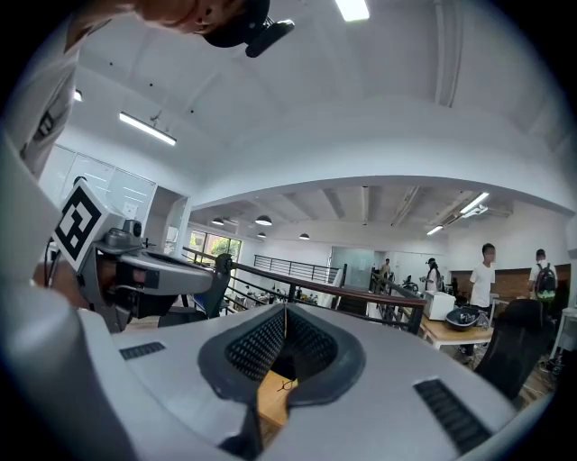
Checking: how far is the spot at pixel (279, 188) from my camera right now?
[A] 0.6 metres
[B] 1.0 metres
[C] 3.2 metres
[D] 1.8 metres

[D]

Where along the depth axis is the spot at pixel (365, 149), counting from the camera?
[A] 2.1 metres
[B] 0.8 metres
[C] 0.5 metres
[D] 1.3 metres

[D]

What's the depth of the spot at pixel (231, 147) in this frame?
[A] 5.1 metres
[B] 16.0 metres
[C] 9.0 metres
[D] 2.8 metres

[D]

